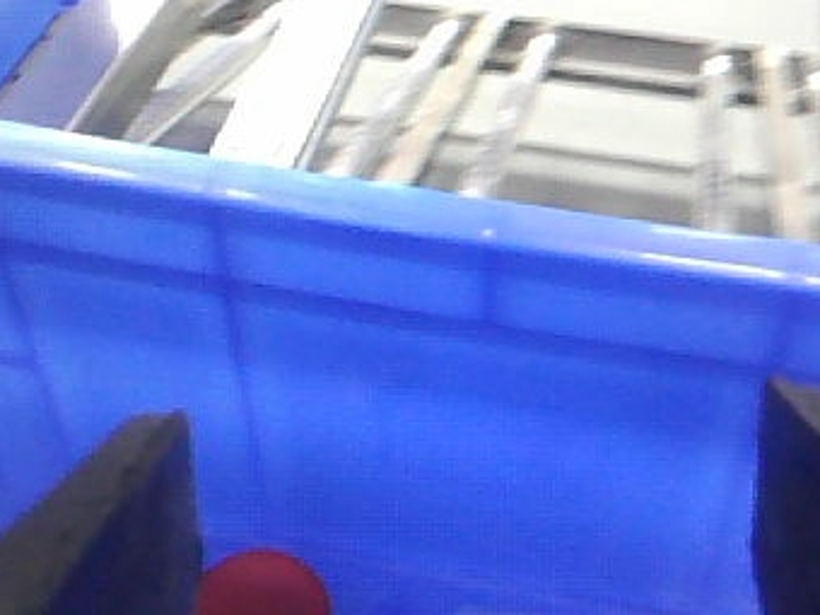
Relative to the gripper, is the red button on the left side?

Yes.

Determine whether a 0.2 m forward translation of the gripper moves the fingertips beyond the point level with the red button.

Yes.

